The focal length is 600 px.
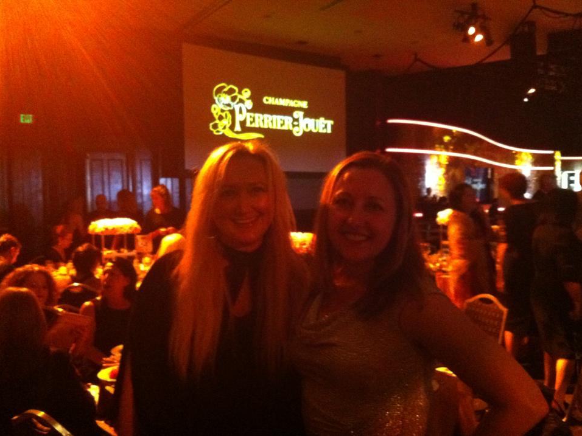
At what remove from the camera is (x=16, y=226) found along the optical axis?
26.9 feet

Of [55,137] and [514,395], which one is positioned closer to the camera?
[514,395]

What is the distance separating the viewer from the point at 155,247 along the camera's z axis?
6.00 metres

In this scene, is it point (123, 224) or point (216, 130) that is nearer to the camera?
point (123, 224)

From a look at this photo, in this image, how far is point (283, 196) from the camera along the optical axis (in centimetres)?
168

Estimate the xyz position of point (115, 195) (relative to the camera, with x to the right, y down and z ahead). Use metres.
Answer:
(-2.66, -0.34, 9.08)

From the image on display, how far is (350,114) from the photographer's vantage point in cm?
1191

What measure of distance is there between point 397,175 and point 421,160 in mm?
10373

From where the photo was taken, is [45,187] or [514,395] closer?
[514,395]

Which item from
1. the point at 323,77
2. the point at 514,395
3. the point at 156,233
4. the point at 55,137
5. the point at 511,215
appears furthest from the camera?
the point at 323,77

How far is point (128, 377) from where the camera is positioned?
64.4 inches

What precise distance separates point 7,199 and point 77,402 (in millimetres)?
6571

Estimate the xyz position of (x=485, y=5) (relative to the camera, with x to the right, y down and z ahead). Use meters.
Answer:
(2.64, -2.88, 8.12)

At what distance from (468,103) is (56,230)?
9.18m

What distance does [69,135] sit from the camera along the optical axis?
332 inches

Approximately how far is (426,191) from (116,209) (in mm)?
5865

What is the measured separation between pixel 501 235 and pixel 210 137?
17.1 feet

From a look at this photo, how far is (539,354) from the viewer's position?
18.9 ft

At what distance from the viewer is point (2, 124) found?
8.02 m

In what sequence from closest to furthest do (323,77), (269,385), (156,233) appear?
(269,385) → (156,233) → (323,77)

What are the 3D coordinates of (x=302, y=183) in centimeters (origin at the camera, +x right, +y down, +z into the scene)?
(21, -64, 1120)

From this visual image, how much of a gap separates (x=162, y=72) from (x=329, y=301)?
7915mm

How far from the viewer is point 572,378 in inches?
201
